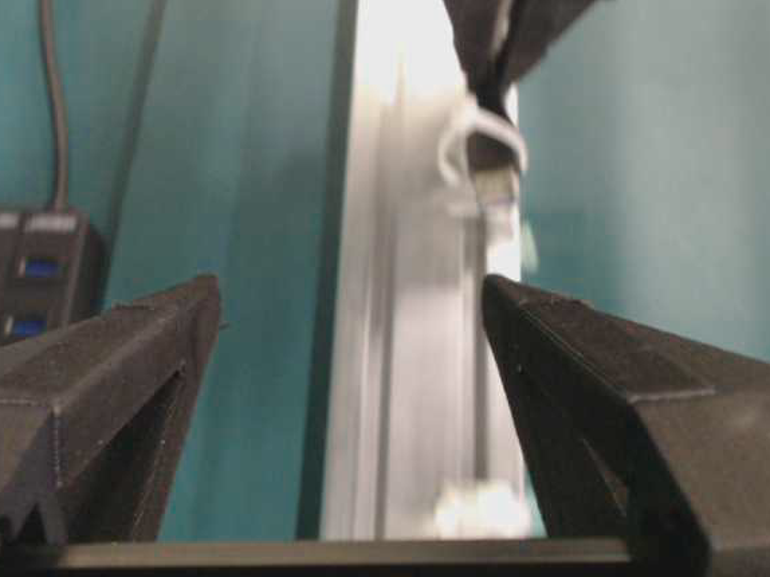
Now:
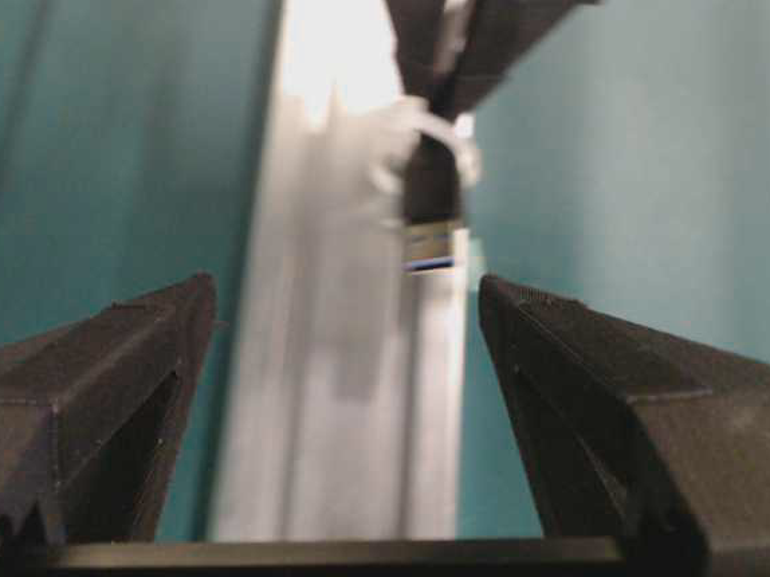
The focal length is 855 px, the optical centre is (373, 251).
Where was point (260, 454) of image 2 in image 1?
[357, 397]
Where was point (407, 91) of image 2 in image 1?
[470, 93]
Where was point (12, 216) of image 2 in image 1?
[141, 215]
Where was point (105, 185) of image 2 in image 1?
[216, 187]
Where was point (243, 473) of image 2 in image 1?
[343, 412]
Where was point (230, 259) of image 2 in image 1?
[322, 244]
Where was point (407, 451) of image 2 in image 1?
[478, 393]
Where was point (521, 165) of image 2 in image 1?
[566, 158]
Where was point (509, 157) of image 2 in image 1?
[555, 152]
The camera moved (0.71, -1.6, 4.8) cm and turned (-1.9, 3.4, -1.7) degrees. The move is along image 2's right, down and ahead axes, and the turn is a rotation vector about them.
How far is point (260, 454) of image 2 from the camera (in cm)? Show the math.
In image 1: (357, 397)
Lens distortion: small
Without the rotation = (357, 397) rotated by (1.9, -3.4, 1.7) degrees = (302, 367)
Disparity in y = 367 - 454 = -87 px
Pixels from centre = 367 - 251 = 116 px
Depth = (focal length × move down - pixels from centre × move ahead) / disparity = (855 × (-1.6) - 116 × 4.8) / (-87) = (-1368 - 556.8) / (-87) = -1924.8 / (-87) = 22.1 cm
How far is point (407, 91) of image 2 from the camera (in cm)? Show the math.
In image 1: (470, 93)
Lens distortion: small
Without the rotation = (470, 93) rotated by (1.9, -3.4, 1.7) degrees = (424, 67)
Disparity in y = 67 - 91 = -24 px
Pixels from centre = 67 - 251 = -184 px
Depth = (focal length × move down - pixels from centre × move ahead) / disparity = (855 × (-1.6) - (-184) × 4.8) / (-24) = (-1368 - (-883.2)) / (-24) = -484.8 / (-24) = 20.2 cm
